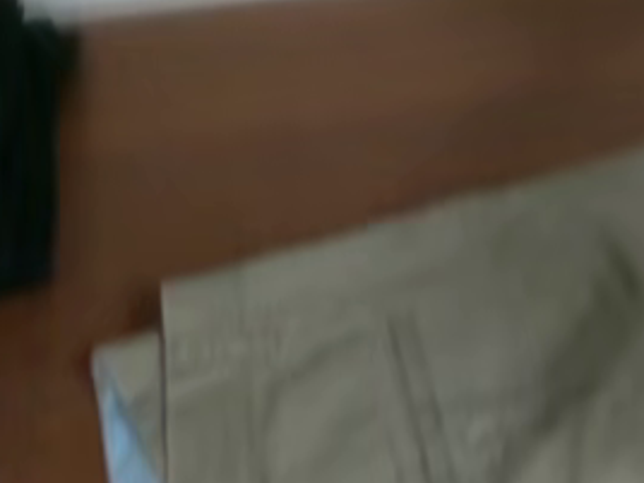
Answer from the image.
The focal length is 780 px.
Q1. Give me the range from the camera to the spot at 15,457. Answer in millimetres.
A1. 362 mm.

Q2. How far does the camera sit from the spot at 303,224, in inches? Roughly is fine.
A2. 18 in.

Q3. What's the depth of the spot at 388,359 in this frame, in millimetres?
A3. 384 mm.

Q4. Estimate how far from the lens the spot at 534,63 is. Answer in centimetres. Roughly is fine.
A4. 53 cm.

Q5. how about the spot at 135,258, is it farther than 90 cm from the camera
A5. No.

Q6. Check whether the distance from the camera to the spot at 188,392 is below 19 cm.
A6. No.

